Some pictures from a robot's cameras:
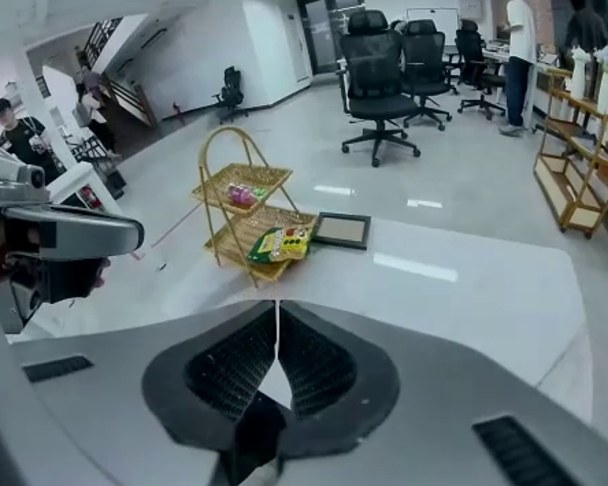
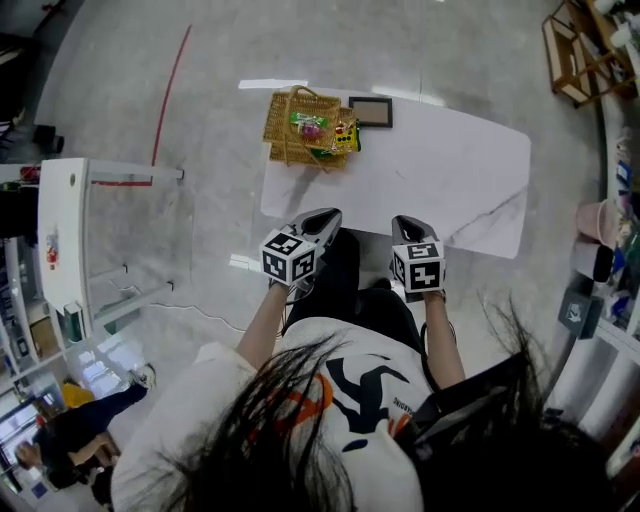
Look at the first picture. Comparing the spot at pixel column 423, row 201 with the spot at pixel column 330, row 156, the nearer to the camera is the spot at pixel column 423, row 201.
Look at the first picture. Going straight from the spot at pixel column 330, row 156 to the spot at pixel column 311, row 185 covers forty-six centimetres.
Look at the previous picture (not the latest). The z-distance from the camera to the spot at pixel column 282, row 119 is two hundred ninety centimetres.
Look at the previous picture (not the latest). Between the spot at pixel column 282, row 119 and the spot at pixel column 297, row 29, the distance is three hundred seventy-nine centimetres.
